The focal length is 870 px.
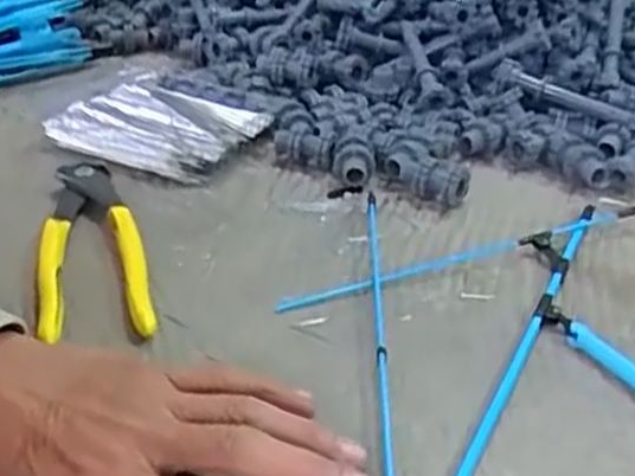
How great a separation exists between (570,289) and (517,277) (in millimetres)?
26

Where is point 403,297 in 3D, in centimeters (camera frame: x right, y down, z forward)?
(4.1, 2.9, 42.2)

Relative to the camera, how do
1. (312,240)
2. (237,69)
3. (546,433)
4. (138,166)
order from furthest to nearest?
1. (237,69)
2. (138,166)
3. (312,240)
4. (546,433)

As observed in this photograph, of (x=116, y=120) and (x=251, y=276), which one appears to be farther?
(x=116, y=120)

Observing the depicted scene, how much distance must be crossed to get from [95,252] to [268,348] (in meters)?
0.125

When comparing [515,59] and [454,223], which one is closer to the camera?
[454,223]

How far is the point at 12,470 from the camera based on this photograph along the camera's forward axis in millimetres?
308

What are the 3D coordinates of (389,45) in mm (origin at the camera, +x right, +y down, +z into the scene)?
(50, -135, 613)

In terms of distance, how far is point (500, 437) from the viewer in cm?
34.1

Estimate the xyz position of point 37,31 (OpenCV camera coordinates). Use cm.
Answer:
(-22.3, -16.4, 69.3)

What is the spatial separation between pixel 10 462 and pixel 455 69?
1.323 ft

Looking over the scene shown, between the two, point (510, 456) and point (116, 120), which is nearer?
point (510, 456)

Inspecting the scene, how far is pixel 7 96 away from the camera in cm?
60.8

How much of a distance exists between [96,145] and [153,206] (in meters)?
0.072

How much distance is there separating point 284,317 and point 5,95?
1.053ft

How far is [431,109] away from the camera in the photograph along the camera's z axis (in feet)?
1.837

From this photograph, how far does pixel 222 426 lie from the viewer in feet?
0.992

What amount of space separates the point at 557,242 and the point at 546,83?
15.0cm

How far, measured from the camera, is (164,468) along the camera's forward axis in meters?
0.305

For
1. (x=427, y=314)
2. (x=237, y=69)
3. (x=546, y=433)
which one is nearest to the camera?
(x=546, y=433)

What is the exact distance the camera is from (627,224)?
0.475 m

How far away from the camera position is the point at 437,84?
1.882 ft

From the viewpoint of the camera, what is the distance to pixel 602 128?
54.5 centimetres
